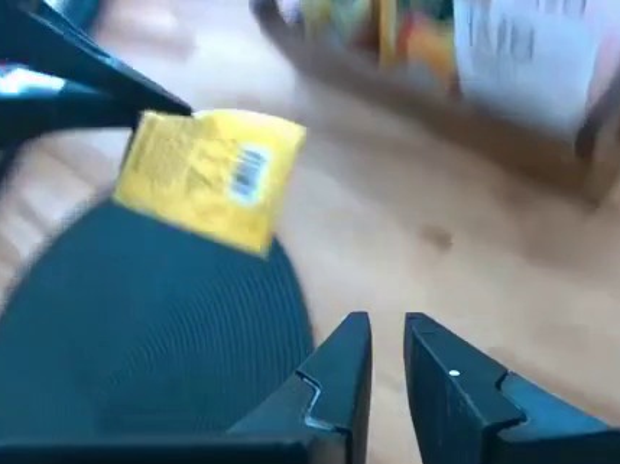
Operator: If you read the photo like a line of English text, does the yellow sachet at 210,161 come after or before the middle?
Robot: Before
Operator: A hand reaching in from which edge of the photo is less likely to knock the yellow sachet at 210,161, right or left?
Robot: Right
